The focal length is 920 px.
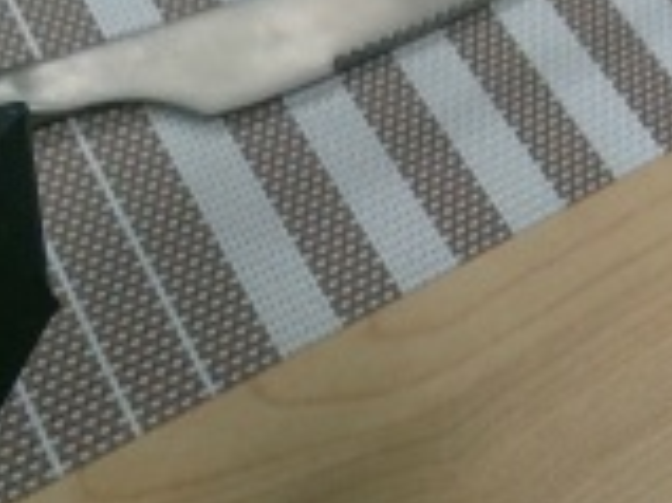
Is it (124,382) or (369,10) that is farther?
(369,10)

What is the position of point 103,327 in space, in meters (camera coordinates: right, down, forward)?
(-0.037, 0.012, 0.147)

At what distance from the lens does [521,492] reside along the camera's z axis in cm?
14.6

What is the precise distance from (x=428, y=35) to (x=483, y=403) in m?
0.069

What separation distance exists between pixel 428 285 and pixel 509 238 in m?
0.017

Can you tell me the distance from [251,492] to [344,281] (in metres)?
0.037

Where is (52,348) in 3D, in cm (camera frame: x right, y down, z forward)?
(-4.4, 1.5, 14.5)

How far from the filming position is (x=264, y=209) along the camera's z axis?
0.516 feet

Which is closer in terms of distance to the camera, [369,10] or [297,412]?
[297,412]

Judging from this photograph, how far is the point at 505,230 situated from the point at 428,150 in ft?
0.064

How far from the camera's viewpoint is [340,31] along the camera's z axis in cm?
16.5

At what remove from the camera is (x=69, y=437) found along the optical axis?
5.59 inches

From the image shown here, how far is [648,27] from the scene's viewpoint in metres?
0.177

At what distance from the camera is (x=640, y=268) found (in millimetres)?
160

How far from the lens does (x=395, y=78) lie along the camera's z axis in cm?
16.8

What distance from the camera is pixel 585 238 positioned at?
0.161 metres

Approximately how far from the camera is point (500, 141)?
0.543ft

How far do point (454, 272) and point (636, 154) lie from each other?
0.042 metres

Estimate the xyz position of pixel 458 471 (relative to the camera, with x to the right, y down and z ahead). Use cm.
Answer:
(1.9, 3.4, 14.6)
